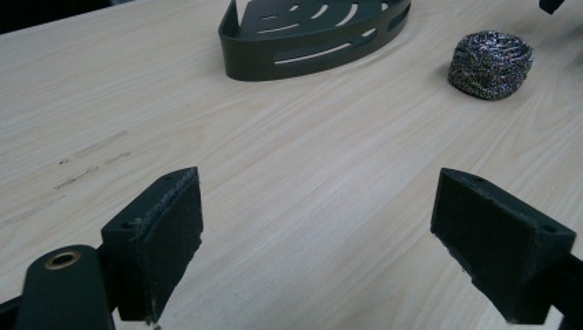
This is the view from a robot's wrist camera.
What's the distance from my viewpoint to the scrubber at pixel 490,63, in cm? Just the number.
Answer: 23.9
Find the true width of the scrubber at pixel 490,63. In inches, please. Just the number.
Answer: 2.3
